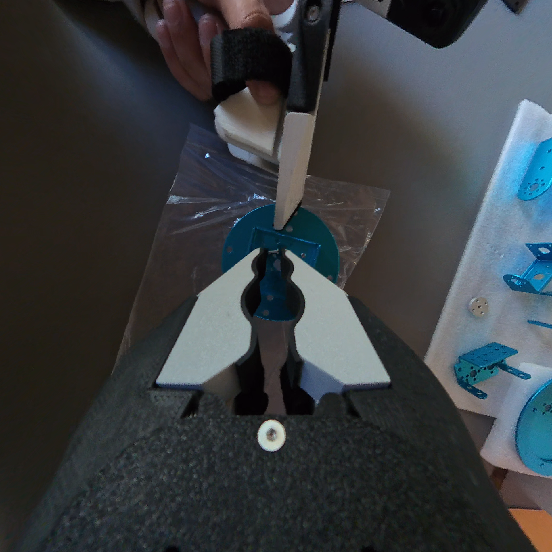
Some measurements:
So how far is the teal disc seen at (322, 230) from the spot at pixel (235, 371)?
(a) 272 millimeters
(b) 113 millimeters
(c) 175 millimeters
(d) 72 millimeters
(b)
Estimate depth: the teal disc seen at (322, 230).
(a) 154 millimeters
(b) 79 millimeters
(a)
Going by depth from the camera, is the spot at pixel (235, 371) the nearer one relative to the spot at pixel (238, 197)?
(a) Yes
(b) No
(a)
